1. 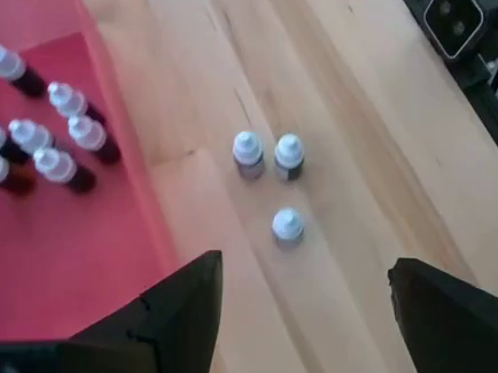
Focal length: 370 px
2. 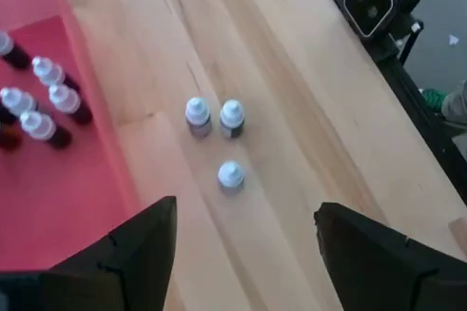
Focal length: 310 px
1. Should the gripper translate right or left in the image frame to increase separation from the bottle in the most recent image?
right
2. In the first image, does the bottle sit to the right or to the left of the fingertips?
left
